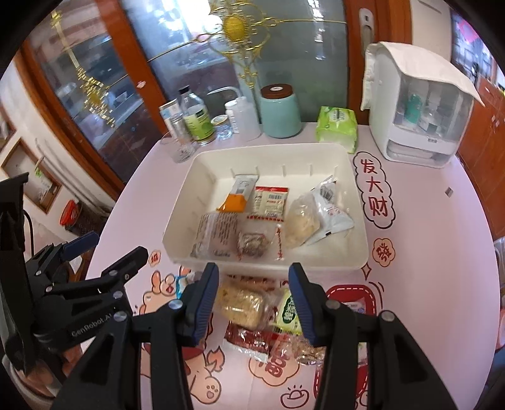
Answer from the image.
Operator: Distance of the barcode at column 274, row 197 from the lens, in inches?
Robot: 14.8 in
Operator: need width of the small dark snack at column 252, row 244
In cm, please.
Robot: 5.0 cm
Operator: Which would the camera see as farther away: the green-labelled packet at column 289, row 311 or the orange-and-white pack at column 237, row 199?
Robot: The orange-and-white pack
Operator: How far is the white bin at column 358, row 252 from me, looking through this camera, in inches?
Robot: 9.4 in
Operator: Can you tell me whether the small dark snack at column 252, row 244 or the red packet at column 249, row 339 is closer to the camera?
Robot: The red packet
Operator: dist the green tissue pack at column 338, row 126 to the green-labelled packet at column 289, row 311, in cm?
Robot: 39.5 cm
